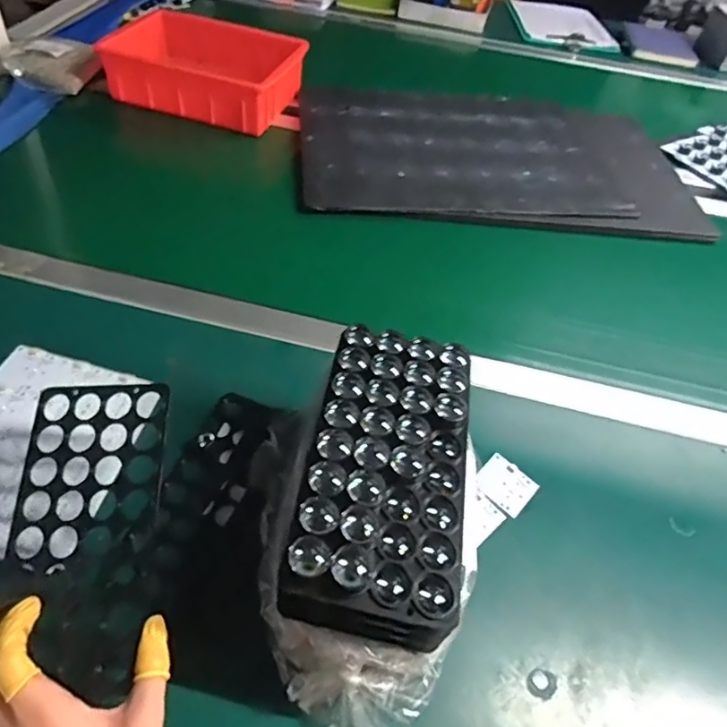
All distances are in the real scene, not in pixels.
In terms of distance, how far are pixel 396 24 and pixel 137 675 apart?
1.321m

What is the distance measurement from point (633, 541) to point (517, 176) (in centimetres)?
51.4

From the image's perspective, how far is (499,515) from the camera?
19.63 inches

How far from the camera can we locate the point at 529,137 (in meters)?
0.900

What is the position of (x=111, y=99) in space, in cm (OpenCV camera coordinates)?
(-41.9, -43.8, 85.9)

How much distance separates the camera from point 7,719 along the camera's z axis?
312mm

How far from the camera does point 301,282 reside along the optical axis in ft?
2.285

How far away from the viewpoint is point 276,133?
861mm

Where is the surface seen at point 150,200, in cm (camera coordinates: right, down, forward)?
(-38.3, -29.3, 94.6)

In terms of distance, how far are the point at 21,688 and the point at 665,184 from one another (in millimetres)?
982

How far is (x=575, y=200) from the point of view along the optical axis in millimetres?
809

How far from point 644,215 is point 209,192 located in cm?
67.8

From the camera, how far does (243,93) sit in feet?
2.564

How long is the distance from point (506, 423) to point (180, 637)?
36.7 cm

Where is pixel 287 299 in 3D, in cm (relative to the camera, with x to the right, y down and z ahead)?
(-9.9, -8.5, 70.4)

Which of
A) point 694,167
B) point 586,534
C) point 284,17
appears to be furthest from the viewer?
point 284,17

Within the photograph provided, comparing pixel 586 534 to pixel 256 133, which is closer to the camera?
pixel 586 534

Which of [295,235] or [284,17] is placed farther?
[284,17]

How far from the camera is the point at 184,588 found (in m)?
0.426

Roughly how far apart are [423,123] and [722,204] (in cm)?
47.5

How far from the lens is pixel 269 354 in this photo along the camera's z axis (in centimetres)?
58.0

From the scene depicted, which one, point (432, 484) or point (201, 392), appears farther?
point (201, 392)

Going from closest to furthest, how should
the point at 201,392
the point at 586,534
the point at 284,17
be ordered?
the point at 201,392 → the point at 586,534 → the point at 284,17
